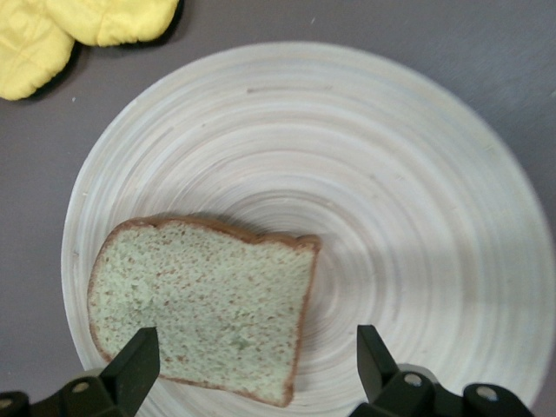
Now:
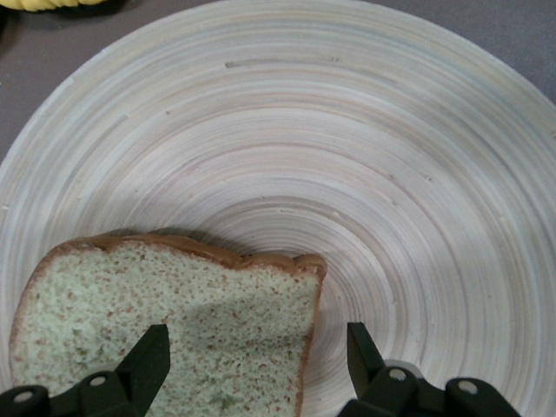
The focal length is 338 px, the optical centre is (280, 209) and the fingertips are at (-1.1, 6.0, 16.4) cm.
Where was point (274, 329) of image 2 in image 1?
[279, 290]
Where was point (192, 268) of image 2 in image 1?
[219, 242]
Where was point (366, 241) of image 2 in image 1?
[352, 225]
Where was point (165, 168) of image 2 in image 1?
[200, 166]
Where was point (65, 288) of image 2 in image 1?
[127, 254]
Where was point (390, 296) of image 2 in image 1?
[371, 269]
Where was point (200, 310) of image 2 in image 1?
[224, 274]
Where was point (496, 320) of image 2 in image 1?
[451, 289]
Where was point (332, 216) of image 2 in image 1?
[327, 206]
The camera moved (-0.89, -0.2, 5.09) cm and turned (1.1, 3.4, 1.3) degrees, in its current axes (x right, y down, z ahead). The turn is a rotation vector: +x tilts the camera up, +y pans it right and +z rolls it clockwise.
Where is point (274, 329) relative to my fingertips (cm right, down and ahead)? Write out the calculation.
Same point in image 1: (279, 290)
Lens distortion: small
With the camera's turn undone = (279, 290) rotated by (-1.1, -3.4, -1.3) degrees = (261, 297)
Shift in y = 297 - 329 = -32 px
Pixels from centre = 297 - 209 = 88 px
Depth = (focal length * move down - pixels from centre * move ahead) / shift = (338 * (-0.2) - 88 * 5.09) / (-32) = (-67.6 - 447.92) / (-32) = -515.52 / (-32) = 16.1 cm
Right of the camera = (x - centre x) * depth / focal length = (274 - 280) * 16.1 / 338 = -0.3 cm
Down from the camera = (y - centre y) * depth / focal length = (329 - 209) * 16.1 / 338 = 5.7 cm
Offset = (right, down, depth) - fingertips = (-0.3, 5.7, 16.1) - (-1.1, 6.0, 16.4) = (0.8, -0.3, -0.3) cm
Between the fingers? yes
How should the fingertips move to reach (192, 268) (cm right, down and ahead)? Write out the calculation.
Same point in image 1: (219, 242)
Lens distortion: small
With the camera's turn undone = (219, 242) rotated by (-1.1, -3.4, -1.3) degrees = (199, 251)
Shift in y = 251 - 268 = -17 px
Pixels from centre = 251 - 209 = 42 px
Depth = (focal length * move down - pixels from centre * move ahead) / shift = (338 * (-0.2) - 42 * 5.09) / (-17) = (-67.6 - 213.78) / (-17) = -281.38 / (-17) = 16.6 cm
Right of the camera = (x - centre x) * depth / focal length = (192 - 280) * 16.6 / 338 = -4.3 cm
Down from the camera = (y - centre y) * depth / focal length = (268 - 209) * 16.6 / 338 = 2.9 cm
Offset = (right, down, depth) - fingertips = (-4.3, 2.9, 16.6) - (-1.1, 6.0, 16.4) = (-3.2, -3.1, 0.2) cm
Between the fingers? no
